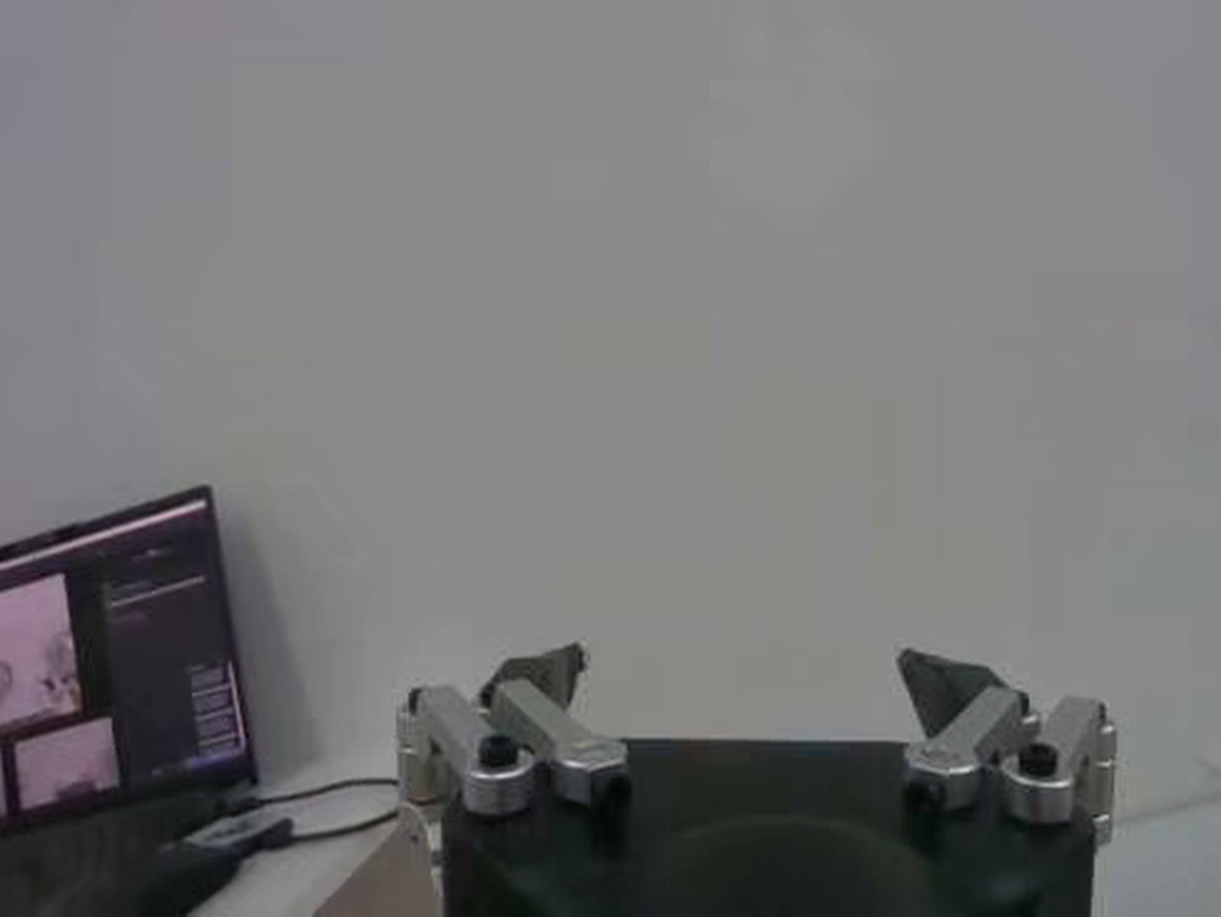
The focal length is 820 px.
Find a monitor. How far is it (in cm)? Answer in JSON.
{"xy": [76, 656], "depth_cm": 66.5}
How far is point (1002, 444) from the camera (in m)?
0.628
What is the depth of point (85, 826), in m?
0.640
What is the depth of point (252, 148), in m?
0.678
